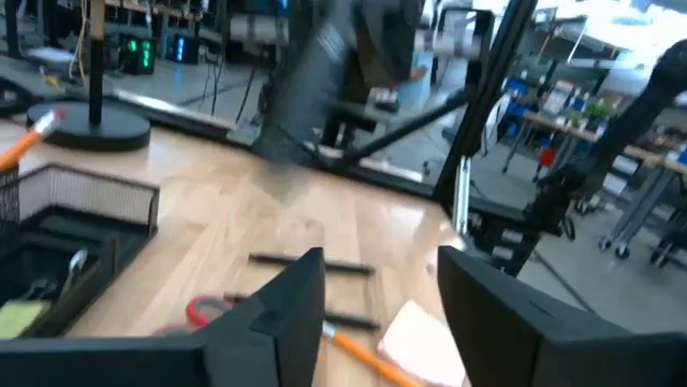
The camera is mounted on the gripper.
Question: I want to know how far point 519,139 is from the camera. (Unit: m)
Answer: Looks like 4.873 m.

Question: In terms of distance from the camera, by what margin does point 594,247 exceed point 494,76 in m?
Answer: Point 594,247 is farther by 2.781 m.

Question: Relative to the camera, is point 229,146 farther off than point 546,115?
Answer: Nope

Question: Which is the more distant of point 394,334 and point 594,178?
Answer: Point 594,178.

Question: Give an estimate of the distance between point 594,247 and point 494,76. (Unit: m)
Answer: Somewhere around 3.604 m.

